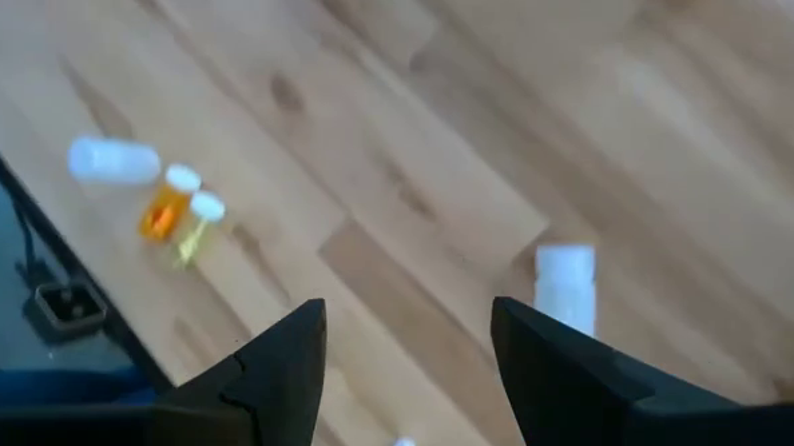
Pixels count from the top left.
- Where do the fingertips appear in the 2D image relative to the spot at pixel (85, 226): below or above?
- In the 2D image, the fingertips are below the spot at pixel (85, 226).
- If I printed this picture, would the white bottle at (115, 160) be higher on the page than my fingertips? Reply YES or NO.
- YES.
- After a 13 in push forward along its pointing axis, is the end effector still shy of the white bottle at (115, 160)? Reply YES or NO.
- NO
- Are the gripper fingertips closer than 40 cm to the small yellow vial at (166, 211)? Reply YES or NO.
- YES
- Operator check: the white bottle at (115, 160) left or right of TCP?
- For alignment with the white bottle at (115, 160), the direction of travel is left.
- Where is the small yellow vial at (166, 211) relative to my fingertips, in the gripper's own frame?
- Measured from the fingertips in the gripper's own frame, the small yellow vial at (166, 211) lies 7.3 in to the left, 1.9 in down and 9.7 in forward.
